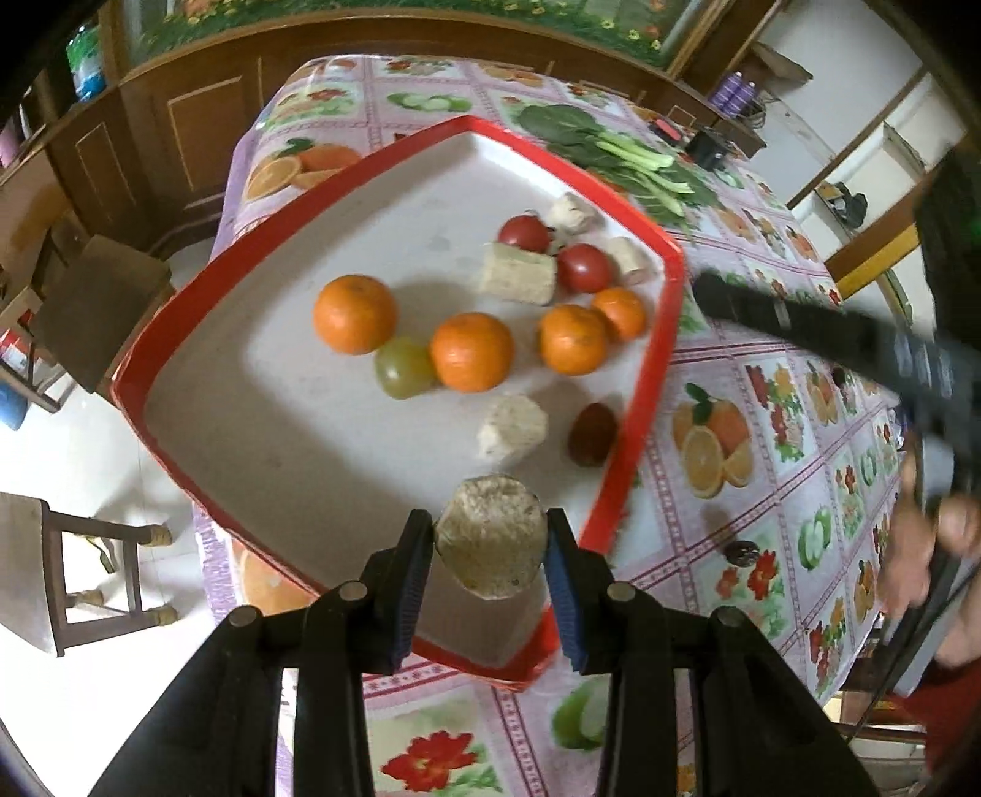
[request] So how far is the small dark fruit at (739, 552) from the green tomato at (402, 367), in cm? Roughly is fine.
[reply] About 22 centimetres.
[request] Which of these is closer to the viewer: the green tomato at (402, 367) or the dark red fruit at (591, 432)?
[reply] The green tomato.
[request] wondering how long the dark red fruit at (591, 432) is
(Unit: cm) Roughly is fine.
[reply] About 3 centimetres, I think.
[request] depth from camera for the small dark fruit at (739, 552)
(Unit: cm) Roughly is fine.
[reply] Somewhere near 18 centimetres.
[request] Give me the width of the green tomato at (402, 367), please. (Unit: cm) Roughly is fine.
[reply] The green tomato at (402, 367): about 2 centimetres.
